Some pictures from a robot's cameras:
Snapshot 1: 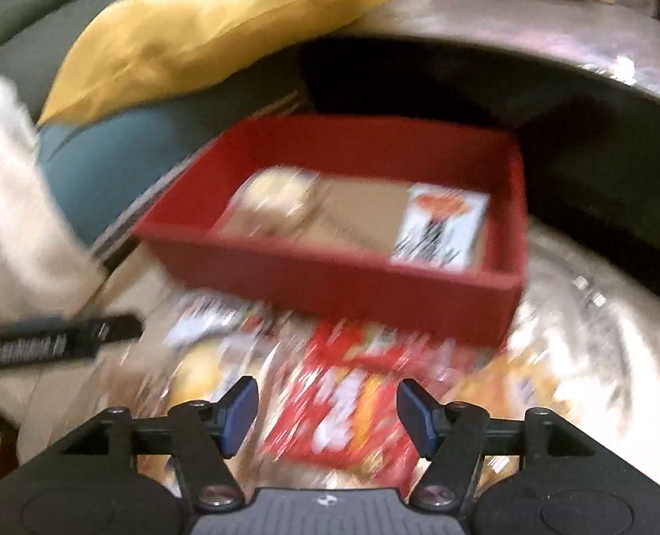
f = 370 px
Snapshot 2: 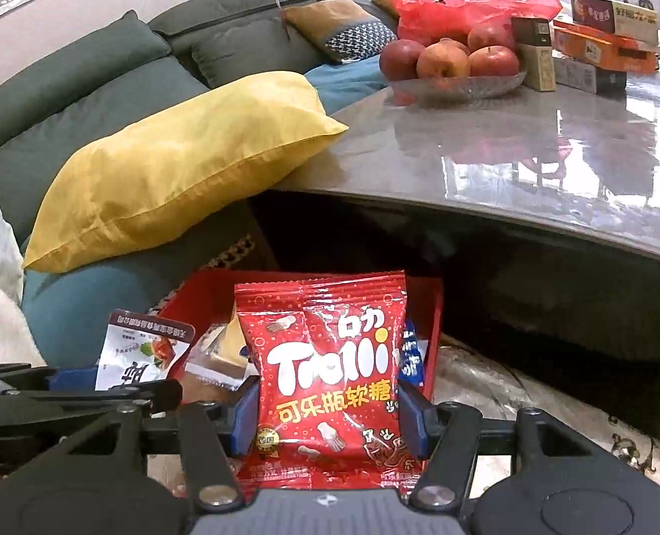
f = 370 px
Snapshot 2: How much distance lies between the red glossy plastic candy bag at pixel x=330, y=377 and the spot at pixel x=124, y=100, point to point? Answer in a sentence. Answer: The segment joining the red glossy plastic candy bag at pixel x=330, y=377 and the spot at pixel x=124, y=100 has a length of 106.4 cm.
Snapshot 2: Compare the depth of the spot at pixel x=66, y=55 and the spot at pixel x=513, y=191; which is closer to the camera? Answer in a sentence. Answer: Of the spot at pixel x=513, y=191 and the spot at pixel x=66, y=55, the one nearer the lens is the spot at pixel x=513, y=191.
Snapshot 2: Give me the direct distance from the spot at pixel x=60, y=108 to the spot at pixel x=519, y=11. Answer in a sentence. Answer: The vector from the spot at pixel x=60, y=108 to the spot at pixel x=519, y=11 has a length of 110.4 cm.
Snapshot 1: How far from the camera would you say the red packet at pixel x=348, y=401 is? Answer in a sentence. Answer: The distance from the camera to the red packet at pixel x=348, y=401 is 21.4 cm.
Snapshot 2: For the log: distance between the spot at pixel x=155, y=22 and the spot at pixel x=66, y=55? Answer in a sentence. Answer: The 3D distance between the spot at pixel x=155, y=22 and the spot at pixel x=66, y=55 comes to 36.4 cm.
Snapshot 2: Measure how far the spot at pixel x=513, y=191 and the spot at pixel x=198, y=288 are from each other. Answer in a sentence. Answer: From the spot at pixel x=513, y=191 to the spot at pixel x=198, y=288 it is 34.5 cm.
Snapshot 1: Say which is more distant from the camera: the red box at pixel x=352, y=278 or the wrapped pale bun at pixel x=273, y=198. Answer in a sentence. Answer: Ranking the red box at pixel x=352, y=278 and the wrapped pale bun at pixel x=273, y=198 by depth, the farther comes out as the wrapped pale bun.
